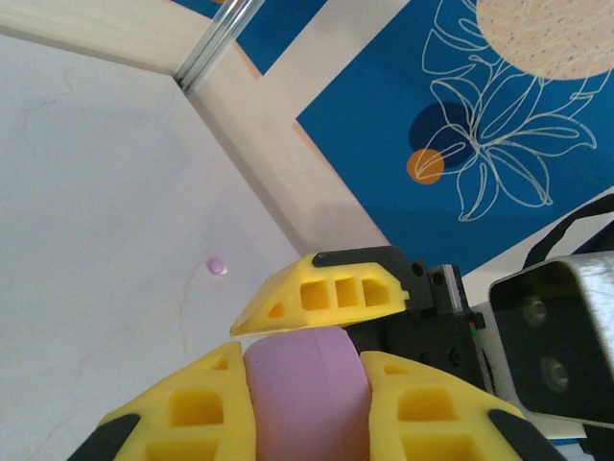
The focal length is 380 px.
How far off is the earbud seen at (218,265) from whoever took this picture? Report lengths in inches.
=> About 20.0 inches from the camera.
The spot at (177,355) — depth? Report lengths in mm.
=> Around 394 millimeters.
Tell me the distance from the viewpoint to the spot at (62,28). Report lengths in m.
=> The depth is 0.557 meters.
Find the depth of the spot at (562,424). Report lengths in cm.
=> About 11.2 centimeters.
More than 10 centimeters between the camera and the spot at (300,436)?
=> nope
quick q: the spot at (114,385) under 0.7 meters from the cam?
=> yep
